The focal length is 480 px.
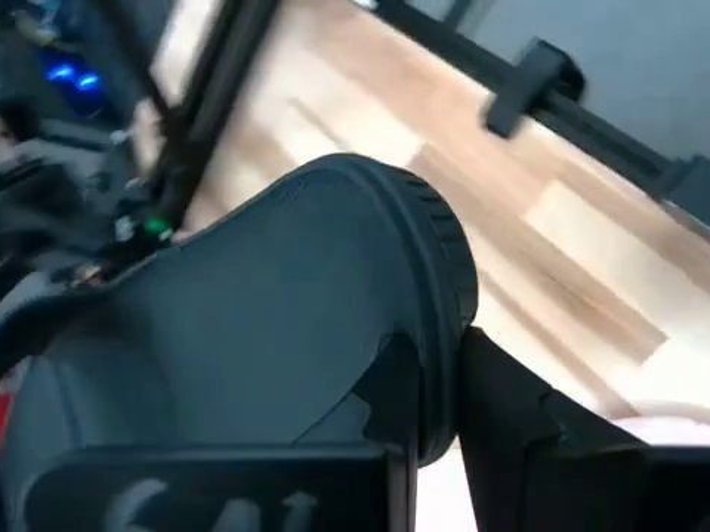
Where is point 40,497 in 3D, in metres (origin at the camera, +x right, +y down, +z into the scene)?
(-0.023, 0.017, 0.037)

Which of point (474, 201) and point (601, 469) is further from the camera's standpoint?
point (474, 201)

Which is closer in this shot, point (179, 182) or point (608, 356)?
point (608, 356)

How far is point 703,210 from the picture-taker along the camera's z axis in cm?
19.2

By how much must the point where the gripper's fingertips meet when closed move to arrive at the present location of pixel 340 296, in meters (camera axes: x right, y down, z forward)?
(-0.023, -0.012, 0.022)

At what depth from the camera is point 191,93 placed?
541 mm

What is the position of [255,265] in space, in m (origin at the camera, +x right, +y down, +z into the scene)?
(-0.031, 0.000, 0.155)

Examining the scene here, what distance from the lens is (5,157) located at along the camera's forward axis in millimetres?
361

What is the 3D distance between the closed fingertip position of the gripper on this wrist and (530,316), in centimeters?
20.9

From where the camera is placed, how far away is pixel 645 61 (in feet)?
0.889

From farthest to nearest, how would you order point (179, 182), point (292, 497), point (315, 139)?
point (179, 182) → point (315, 139) → point (292, 497)

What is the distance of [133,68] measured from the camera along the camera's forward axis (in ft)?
1.494

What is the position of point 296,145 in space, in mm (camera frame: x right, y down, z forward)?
(-54, -114, 459)

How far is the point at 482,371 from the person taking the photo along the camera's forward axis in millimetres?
82

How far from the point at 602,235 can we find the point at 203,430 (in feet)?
0.761

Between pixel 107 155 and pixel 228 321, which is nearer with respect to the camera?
pixel 228 321

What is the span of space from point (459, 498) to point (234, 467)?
0.337 metres

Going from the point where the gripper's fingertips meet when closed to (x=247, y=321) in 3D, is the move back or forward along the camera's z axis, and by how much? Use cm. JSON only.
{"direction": "forward", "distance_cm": 5.0}

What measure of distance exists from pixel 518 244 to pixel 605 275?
0.058 m

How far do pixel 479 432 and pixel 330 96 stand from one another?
0.394m

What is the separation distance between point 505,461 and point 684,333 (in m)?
0.227

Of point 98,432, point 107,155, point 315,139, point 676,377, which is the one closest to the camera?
point 98,432

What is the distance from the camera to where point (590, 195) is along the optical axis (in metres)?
0.273

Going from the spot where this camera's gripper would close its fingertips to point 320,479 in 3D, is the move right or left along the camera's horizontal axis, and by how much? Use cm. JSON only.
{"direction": "left", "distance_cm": 2.2}

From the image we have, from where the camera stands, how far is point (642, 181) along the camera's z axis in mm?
253

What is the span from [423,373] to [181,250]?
0.389 ft

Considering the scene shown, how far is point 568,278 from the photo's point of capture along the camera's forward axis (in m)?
0.280
